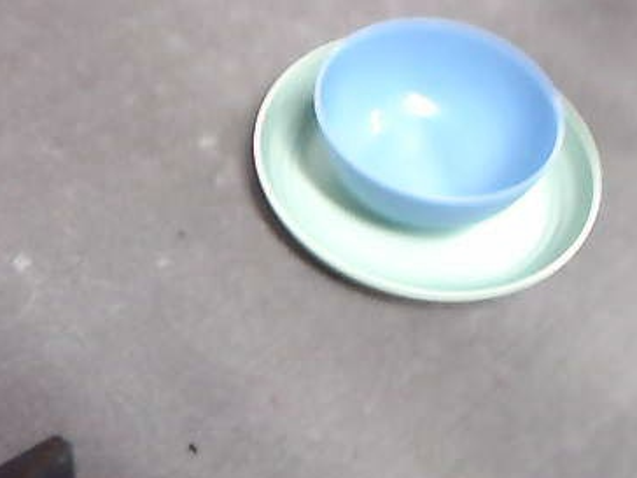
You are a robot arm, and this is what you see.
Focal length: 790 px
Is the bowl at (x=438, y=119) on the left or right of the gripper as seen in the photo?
right
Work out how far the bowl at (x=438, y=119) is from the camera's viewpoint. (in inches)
19.2 in
